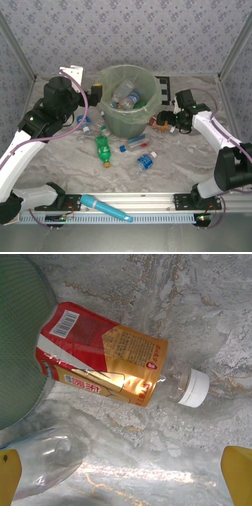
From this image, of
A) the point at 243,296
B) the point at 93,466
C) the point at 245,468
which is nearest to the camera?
the point at 245,468

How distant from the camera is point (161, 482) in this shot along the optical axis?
0.660ft

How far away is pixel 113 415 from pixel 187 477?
9.2 centimetres

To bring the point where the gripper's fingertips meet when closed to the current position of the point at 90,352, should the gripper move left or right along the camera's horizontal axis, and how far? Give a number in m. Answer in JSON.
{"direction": "left", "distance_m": 0.022}

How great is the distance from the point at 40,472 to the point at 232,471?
0.520 feet

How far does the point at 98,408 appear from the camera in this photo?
0.211 m

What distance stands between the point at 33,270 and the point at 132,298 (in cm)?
10.0

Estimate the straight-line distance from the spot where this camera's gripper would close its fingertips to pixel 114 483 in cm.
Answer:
14.1

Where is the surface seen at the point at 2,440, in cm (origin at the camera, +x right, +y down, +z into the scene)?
(-15.4, 7.6, 24.8)

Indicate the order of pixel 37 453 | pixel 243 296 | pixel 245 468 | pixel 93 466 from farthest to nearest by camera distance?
pixel 93 466, pixel 37 453, pixel 243 296, pixel 245 468

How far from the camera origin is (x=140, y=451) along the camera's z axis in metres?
0.203

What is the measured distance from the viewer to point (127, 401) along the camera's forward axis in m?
0.160

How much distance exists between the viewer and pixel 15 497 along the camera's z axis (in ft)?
0.599

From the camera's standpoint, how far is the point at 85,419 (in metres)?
0.216

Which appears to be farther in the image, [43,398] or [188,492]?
[43,398]

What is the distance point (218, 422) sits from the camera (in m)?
0.183

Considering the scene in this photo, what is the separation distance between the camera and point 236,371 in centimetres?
17.6

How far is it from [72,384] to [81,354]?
3.5cm

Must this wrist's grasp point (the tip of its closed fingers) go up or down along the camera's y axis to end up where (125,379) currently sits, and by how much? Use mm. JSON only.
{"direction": "up", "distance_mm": 36}

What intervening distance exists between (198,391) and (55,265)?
190 mm

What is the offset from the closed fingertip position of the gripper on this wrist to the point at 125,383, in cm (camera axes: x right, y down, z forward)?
(0.2, -3.3, 5.2)

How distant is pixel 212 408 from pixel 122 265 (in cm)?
15.6

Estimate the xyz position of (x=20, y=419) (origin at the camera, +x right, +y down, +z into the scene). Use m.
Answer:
(-0.114, 0.043, 0.216)

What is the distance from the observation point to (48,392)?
220mm

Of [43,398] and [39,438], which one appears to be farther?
[43,398]

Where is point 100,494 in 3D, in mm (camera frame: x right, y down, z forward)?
(-28, 123, 219)

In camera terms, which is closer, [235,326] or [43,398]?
[235,326]
